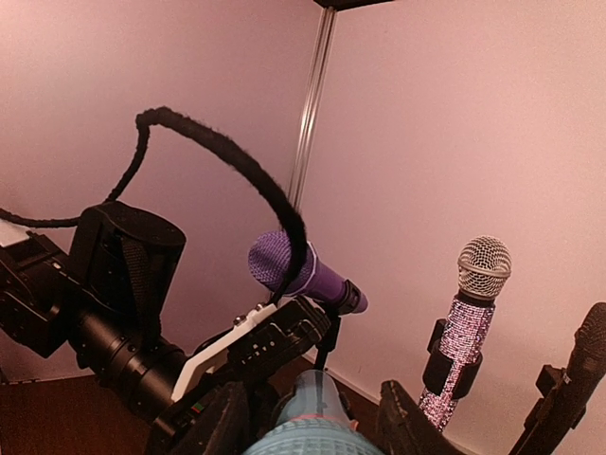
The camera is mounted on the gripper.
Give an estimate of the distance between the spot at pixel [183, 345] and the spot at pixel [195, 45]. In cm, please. Close to 68 cm.
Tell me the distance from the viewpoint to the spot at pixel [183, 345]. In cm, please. 71 cm or so.
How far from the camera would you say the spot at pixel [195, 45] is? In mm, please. About 549 mm from the camera.
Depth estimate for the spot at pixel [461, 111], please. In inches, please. It's about 22 in away.
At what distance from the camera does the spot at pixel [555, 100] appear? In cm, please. Depth: 42 cm.
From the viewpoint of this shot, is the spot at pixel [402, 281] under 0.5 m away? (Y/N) N
